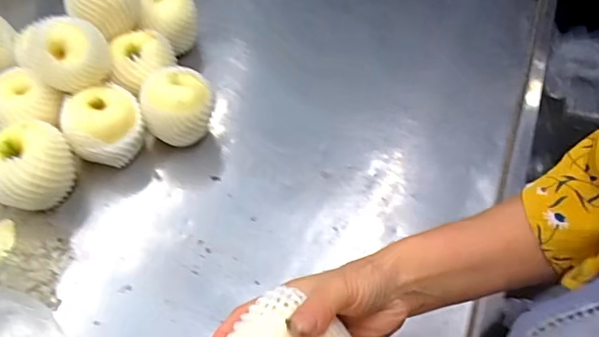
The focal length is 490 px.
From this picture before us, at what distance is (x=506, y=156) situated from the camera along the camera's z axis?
669 millimetres

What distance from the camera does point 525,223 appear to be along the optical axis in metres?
0.377

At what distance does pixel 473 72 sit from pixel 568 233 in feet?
1.571

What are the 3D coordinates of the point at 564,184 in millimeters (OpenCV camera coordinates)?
(198, 12, 383)

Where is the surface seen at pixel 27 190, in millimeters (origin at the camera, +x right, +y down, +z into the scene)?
(-300, 24, 515)

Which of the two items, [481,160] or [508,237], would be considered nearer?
[508,237]

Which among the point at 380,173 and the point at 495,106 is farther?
the point at 495,106

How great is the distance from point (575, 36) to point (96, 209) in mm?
1138

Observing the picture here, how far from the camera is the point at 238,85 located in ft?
2.381

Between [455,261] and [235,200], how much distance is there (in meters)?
0.301

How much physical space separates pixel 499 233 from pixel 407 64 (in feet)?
1.578

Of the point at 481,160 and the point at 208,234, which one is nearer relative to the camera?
the point at 208,234

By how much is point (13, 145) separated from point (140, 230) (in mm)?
169

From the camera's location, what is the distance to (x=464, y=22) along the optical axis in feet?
2.828

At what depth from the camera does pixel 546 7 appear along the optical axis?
851 millimetres

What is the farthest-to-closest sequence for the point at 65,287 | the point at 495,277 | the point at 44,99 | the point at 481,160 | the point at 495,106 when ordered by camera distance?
the point at 495,106 → the point at 481,160 → the point at 44,99 → the point at 65,287 → the point at 495,277

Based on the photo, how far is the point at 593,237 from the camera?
14.19 inches

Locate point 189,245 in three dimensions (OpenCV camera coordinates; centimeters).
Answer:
(-12.8, 9.0, 55.8)

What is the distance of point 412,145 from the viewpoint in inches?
26.77

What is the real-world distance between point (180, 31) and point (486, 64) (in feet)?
1.571

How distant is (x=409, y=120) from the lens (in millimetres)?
714

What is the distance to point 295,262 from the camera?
1.840ft

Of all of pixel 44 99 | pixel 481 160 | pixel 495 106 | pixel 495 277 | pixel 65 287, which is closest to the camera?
pixel 495 277
